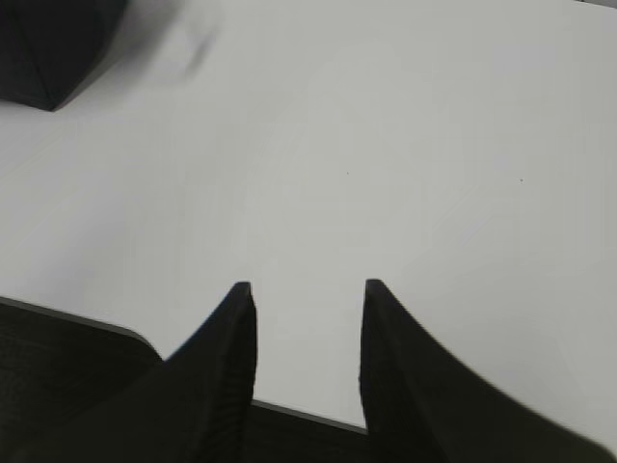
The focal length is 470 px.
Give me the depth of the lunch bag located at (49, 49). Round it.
42 cm
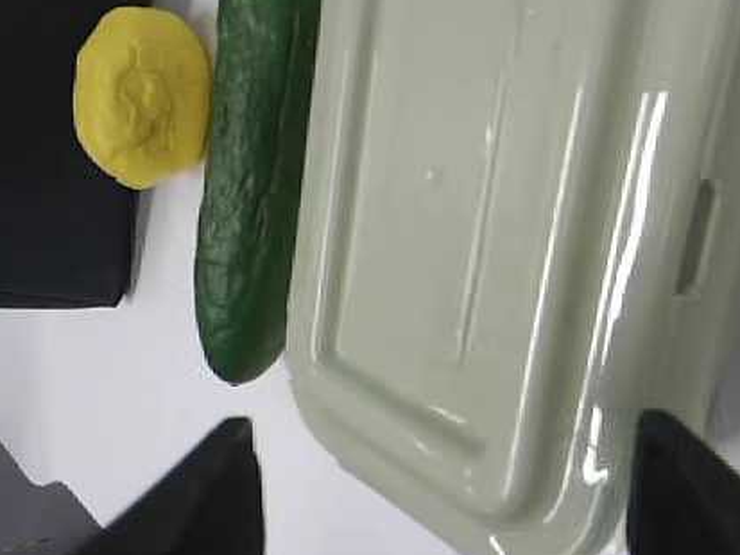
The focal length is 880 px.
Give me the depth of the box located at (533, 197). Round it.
15 cm
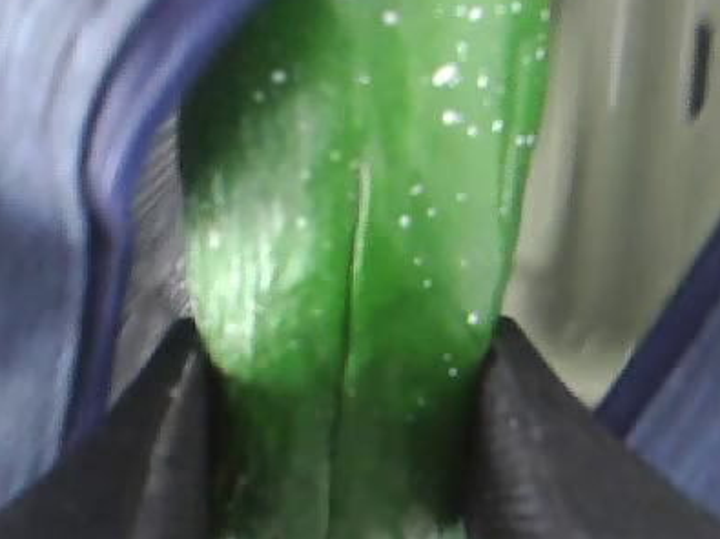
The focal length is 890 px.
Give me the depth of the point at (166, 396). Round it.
9 cm
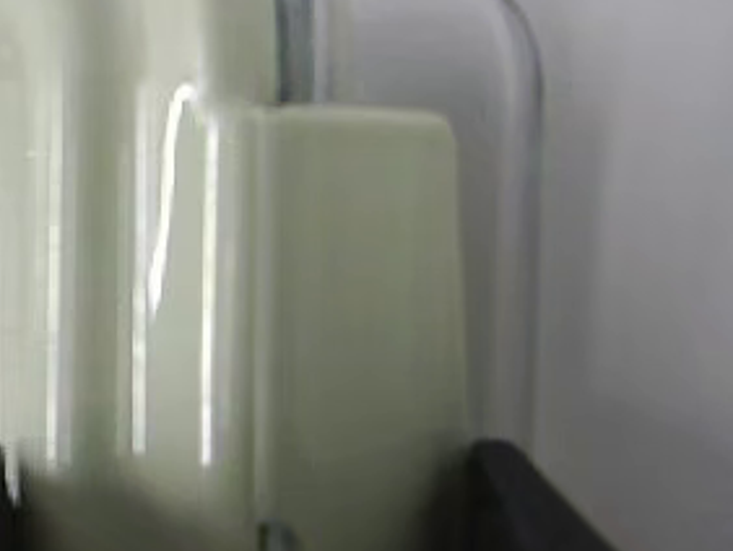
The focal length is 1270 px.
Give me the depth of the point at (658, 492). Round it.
14 cm
